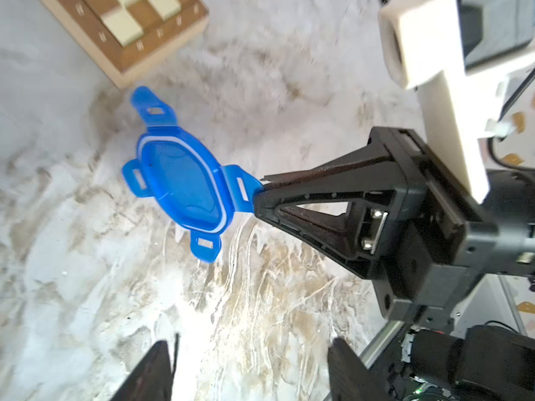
Where do I need to move, side to side and up and down, to be pointing at the lid at <182, 186>?
4.8 centimeters to the left, then 0.2 centimeters up
Would a 6.9 centimeters advance of the TCP along its approach vector fall short of the lid at <182, 186>? Write 1 for yes and 0 for no.
1
